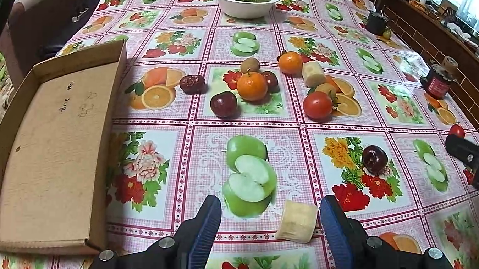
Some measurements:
Query: Teleop here, how wide is the peeled banana chunk so I can set the jaws?
A: 26 mm
B: 51 mm
Result: A
Query: Could you estimate how far the kiwi is from the camera?
A: 1236 mm
B: 274 mm
C: 2626 mm
D: 582 mm
Result: B
Query: between the wrinkled red date and the worktop which is further from camera
A: the wrinkled red date
B: the worktop
Result: B
